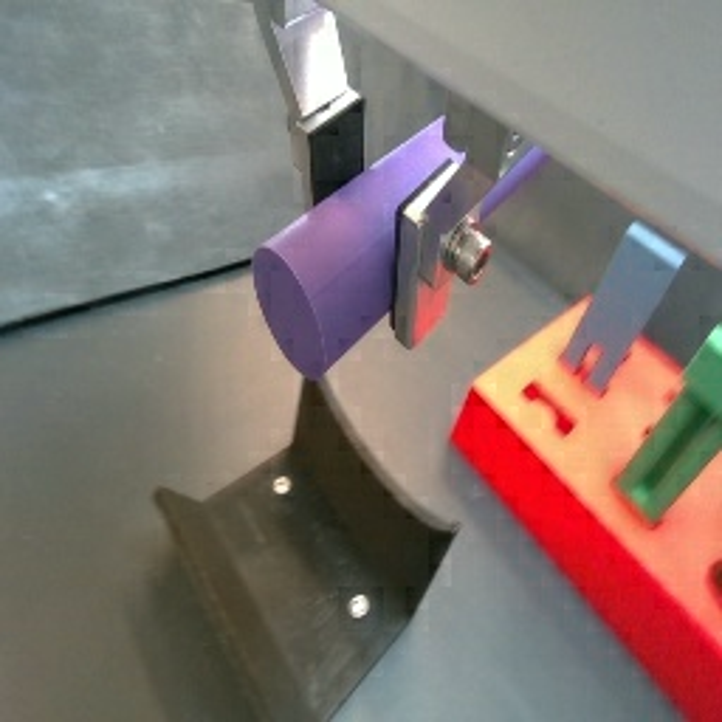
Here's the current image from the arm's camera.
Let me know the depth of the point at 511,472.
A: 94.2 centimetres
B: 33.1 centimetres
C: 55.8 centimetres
B

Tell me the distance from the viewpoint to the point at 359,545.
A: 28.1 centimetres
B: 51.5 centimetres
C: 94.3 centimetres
A

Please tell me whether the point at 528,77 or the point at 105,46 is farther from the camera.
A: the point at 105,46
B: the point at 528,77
A

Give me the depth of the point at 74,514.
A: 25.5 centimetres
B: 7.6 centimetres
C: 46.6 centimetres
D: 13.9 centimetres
A

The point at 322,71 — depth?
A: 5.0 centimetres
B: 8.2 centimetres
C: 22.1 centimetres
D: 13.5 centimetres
D

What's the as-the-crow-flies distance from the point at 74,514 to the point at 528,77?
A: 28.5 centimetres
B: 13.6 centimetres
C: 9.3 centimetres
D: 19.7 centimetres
A

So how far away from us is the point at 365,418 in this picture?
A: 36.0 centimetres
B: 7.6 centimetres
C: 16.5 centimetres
A

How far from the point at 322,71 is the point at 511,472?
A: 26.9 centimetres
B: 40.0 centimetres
A

